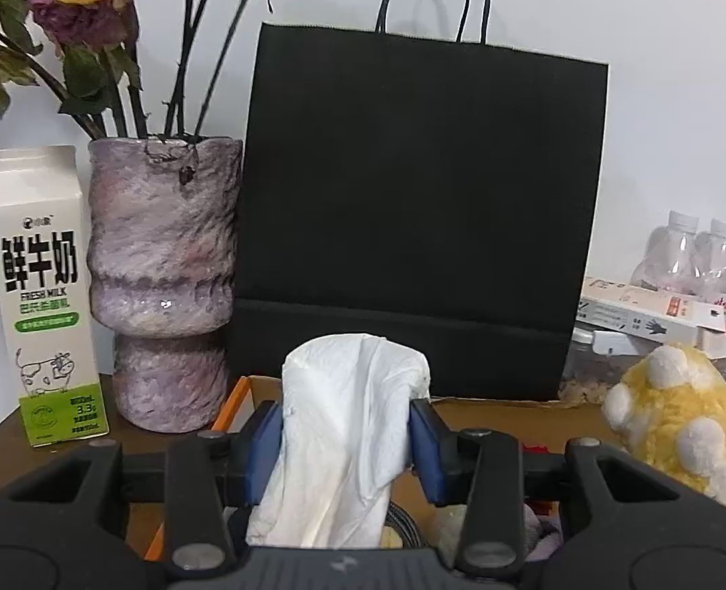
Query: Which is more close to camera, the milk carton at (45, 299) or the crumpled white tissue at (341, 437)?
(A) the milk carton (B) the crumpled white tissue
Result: B
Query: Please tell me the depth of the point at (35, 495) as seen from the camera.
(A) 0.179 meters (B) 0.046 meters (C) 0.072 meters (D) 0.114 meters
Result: C
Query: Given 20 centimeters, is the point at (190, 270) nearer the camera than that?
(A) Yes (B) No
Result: B
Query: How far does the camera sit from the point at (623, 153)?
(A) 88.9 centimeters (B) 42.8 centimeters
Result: B
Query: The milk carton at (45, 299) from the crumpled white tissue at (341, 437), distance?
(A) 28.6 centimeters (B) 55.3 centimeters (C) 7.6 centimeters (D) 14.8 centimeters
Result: A
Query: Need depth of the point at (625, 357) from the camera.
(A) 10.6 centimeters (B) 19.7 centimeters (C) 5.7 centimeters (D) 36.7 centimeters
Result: D
